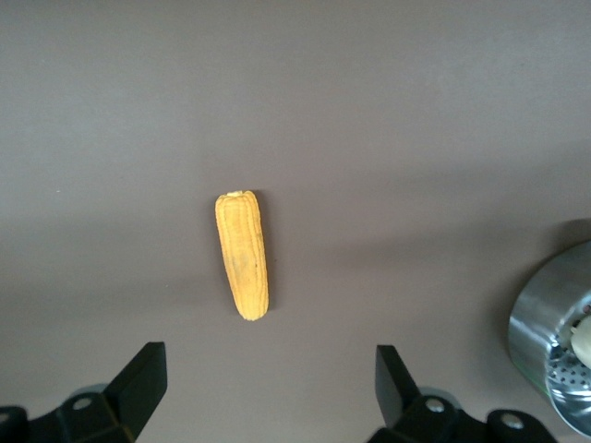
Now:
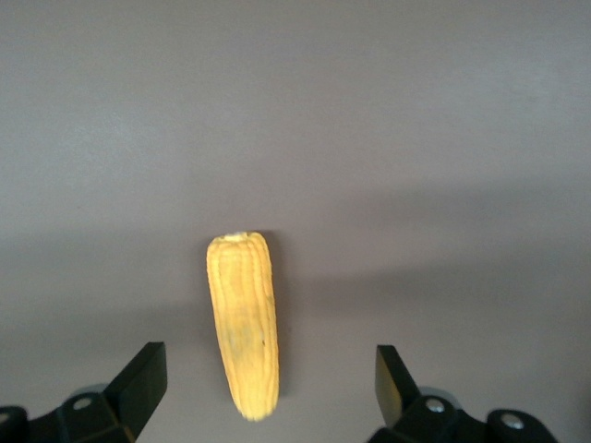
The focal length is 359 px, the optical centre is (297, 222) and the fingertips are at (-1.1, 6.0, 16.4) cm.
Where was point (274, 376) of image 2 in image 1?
[265, 289]
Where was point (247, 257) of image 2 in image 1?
[243, 206]
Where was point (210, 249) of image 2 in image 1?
[217, 202]
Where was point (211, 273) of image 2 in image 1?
[218, 218]
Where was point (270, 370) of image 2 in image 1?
[261, 285]
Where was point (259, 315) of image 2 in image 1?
[253, 246]
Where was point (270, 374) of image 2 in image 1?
[261, 287]
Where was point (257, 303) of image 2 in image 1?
[251, 238]
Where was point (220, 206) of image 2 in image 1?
[223, 173]
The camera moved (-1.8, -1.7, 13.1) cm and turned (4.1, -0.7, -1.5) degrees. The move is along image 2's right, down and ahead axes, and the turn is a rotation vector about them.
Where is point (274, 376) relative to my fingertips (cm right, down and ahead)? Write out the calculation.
In image 1: (265, 289)
Lens distortion: small
With the camera's turn undone = (265, 289) rotated by (-4.1, 0.7, 1.5) degrees = (267, 315)
Shift in y = 315 - 376 = -61 px
Pixels from centre = 315 - 222 = 93 px
Depth = (focal length × move down - pixels from centre × move ahead) / shift = (359 × (-1.7) - 93 × 13.1) / (-61) = (-610.3 - 1218.3) / (-61) = -1828.6 / (-61) = 30.0 cm
Right of the camera = (x - centre x) × depth / focal length = (274 - 297) × 30.0 / 359 = -1.9 cm
Down from the camera = (y - centre y) × depth / focal length = (376 - 222) × 30.0 / 359 = 12.9 cm
Offset = (right, down, depth) - fingertips = (-1.9, 12.9, 30.0) - (-1.1, 6.0, 16.4) = (-0.8, 6.9, 13.6) cm
Is that point where the fingertips would close? no
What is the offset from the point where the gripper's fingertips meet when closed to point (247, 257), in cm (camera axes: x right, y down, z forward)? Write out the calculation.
In image 1: (243, 206)
Lens distortion: small
With the camera's turn undone = (243, 206) rotated by (-4.1, 0.7, 1.5) degrees = (248, 230)
Shift in y = 230 - 257 = -27 px
Pixels from centre = 230 - 222 = 8 px
Depth = (focal length × move down - pixels from centre × move ahead) / shift = (359 × (-1.7) - 8 × 13.1) / (-27) = (-610.3 - 104.8) / (-27) = -715.1 / (-27) = 26.5 cm
Right of the camera = (x - centre x) × depth / focal length = (247 - 297) × 26.5 / 359 = -3.7 cm
Down from the camera = (y - centre y) × depth / focal length = (257 - 222) × 26.5 / 359 = 2.6 cm
Offset = (right, down, depth) - fingertips = (-3.7, 2.6, 26.5) - (-1.1, 6.0, 16.4) = (-2.6, -3.4, 10.1) cm
Is that point where the fingertips would close? no
